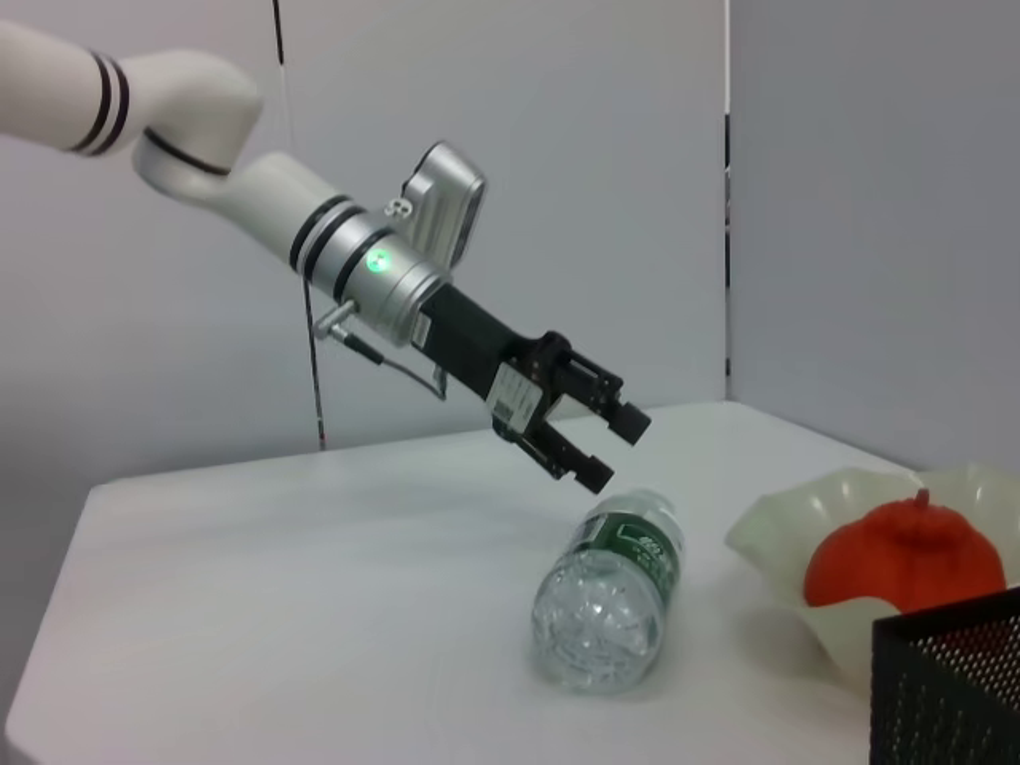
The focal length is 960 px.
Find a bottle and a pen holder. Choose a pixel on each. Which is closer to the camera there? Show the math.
Bottle: pixel (612, 590), depth ≈ 43.0 cm
Pen holder: pixel (947, 686), depth ≈ 24.0 cm
Depths: 24.0 < 43.0
Closer: pen holder
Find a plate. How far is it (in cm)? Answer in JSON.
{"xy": [780, 541], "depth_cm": 48.7}
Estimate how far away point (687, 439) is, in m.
0.84
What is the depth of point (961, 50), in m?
0.64
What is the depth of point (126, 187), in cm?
79.8
